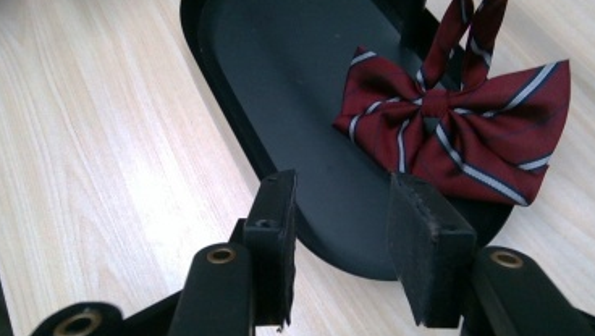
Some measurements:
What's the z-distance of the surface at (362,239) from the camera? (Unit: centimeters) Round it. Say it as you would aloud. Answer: Twenty-three centimetres.
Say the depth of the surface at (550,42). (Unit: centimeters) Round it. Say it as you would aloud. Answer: Twenty-five centimetres.
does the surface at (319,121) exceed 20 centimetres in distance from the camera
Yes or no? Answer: Yes.
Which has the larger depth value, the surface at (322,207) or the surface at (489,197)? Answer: The surface at (322,207).
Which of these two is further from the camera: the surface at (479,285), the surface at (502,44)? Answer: The surface at (502,44).
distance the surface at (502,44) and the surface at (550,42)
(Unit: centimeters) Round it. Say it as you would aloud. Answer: Three centimetres.
